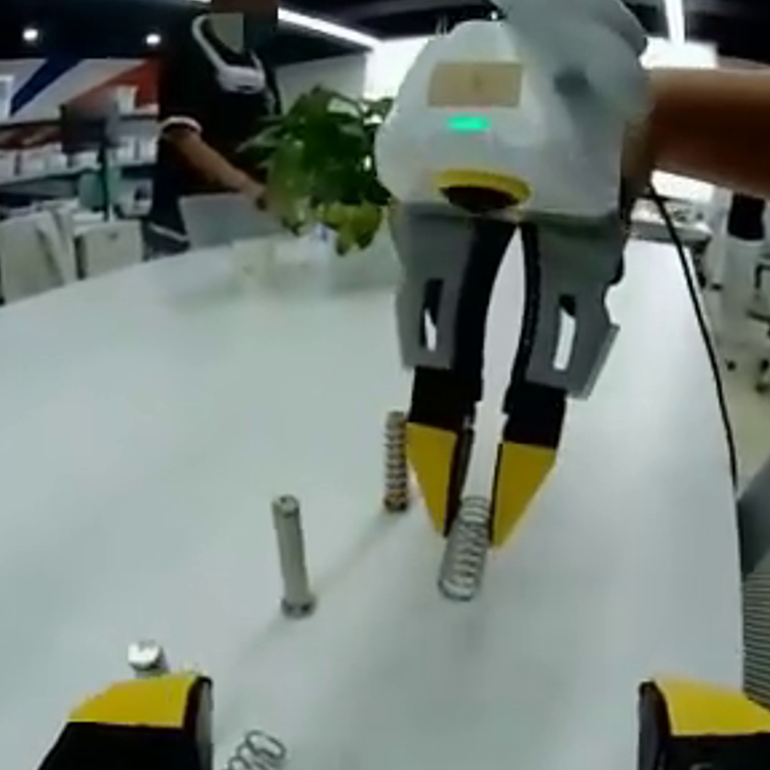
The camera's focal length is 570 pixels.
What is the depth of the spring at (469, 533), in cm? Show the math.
Real size ≈ 4.2 cm
Opposite edges: (455, 600), (478, 498)
Size in pixels = √((478 − 455)² + (600 − 498)²) = 105 px
Depth = focal length × real size / size in pixels = 570 × 4.2 / 105 = 22.8 cm
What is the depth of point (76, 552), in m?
0.261
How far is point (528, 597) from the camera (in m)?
0.260
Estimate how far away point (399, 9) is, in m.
4.089
